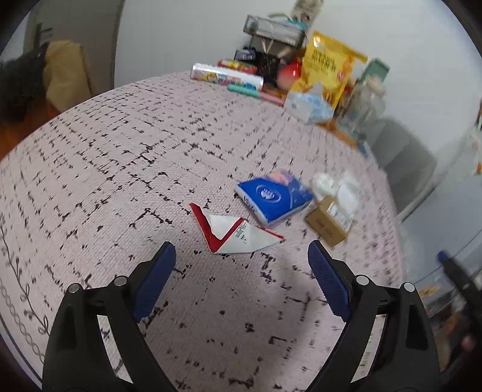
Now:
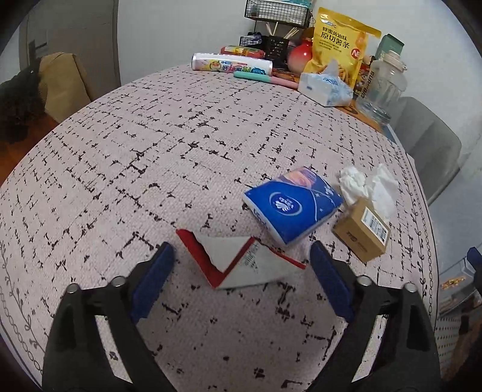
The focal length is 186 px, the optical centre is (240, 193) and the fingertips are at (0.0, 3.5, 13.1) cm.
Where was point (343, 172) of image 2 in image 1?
[316, 176]
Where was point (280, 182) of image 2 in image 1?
[264, 179]
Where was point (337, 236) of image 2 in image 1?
[309, 224]
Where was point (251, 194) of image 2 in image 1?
[242, 185]
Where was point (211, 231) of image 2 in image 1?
[210, 211]
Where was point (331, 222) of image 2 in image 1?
[304, 214]
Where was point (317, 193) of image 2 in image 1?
[292, 189]
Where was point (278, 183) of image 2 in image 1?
[263, 180]
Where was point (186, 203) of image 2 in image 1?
[190, 189]
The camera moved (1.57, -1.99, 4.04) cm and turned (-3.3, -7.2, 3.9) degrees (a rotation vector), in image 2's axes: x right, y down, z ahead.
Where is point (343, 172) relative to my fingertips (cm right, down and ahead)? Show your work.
Same point in image 1: (316, 176)
Lens distortion: too large to triangulate
Estimated depth ≈ 17.4 cm
Right of the camera ≈ 10.9 cm
Down from the camera ≈ -2.2 cm
From the fingertips = (right, down, depth) - fingertips = (10.9, -2.2, 17.4) - (0.0, 3.5, 13.1) = (10.9, -5.7, 4.3) cm
Would the fingertips close on that exact spot? no
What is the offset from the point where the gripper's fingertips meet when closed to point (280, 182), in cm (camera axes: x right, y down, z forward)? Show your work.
Same point in image 1: (264, 179)
Lens distortion: small
Corrected for the turn = (264, 179) rotated by (3.3, 7.2, -3.9) degrees = (287, 165)
Shift in y = 165 - 182 = -17 px
Pixels from centre = 165 - 193 = -28 px
Depth = (focal length × move down - pixels from centre × move ahead) / shift = (186 × (-1.99) - (-28) × 4.04) / (-17) = (-370.14 - (-113.12)) / (-17) = -257.02 / (-17) = 15.1 cm
Right of the camera = (x - centre x) × depth / focal length = (280 - 240) × 15.1 / 186 = 3.2 cm
Down from the camera = (y - centre y) × depth / focal length = (182 - 193) × 15.1 / 186 = -0.9 cm
From the fingertips = (right, down, depth) - fingertips = (3.2, -0.9, 15.1) - (0.0, 3.5, 13.1) = (3.2, -4.4, 2.0) cm
Would the fingertips close on that exact spot? no
